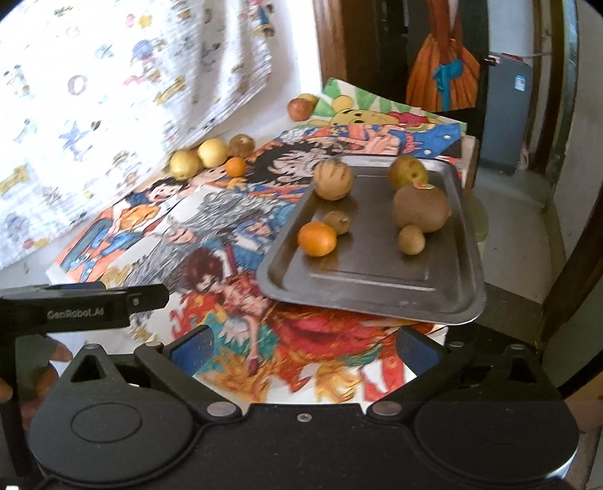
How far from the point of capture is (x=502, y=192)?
4.710 feet

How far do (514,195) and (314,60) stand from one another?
1540 mm

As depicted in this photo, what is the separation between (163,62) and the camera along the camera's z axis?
0.343 metres

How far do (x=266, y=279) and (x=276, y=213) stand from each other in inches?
4.69

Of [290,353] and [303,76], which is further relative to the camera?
[303,76]

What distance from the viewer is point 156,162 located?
0.429 m

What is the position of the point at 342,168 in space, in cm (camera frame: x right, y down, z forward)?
(4.6, -11.2, 33.1)

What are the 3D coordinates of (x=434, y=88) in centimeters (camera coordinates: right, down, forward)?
(51.5, -68.4, 88.2)

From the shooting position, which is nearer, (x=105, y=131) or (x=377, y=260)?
(x=377, y=260)

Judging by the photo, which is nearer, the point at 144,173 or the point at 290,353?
the point at 290,353

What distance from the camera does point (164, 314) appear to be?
0.750ft

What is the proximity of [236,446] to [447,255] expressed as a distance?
26.7cm

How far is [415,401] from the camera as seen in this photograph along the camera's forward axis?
5.7 cm

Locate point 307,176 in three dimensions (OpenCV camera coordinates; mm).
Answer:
(5, -127, 418)

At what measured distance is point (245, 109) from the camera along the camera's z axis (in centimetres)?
58.3

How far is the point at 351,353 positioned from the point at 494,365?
0.141 metres

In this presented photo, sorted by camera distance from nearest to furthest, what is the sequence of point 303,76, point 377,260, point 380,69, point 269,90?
point 377,260 → point 269,90 → point 303,76 → point 380,69

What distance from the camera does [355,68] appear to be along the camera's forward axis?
25.23 inches

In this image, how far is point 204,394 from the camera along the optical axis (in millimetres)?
60

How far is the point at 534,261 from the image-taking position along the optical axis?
3.381 feet

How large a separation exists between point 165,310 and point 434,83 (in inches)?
46.19

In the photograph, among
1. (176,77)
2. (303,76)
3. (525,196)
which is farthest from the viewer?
(525,196)

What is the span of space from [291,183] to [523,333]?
1016 millimetres
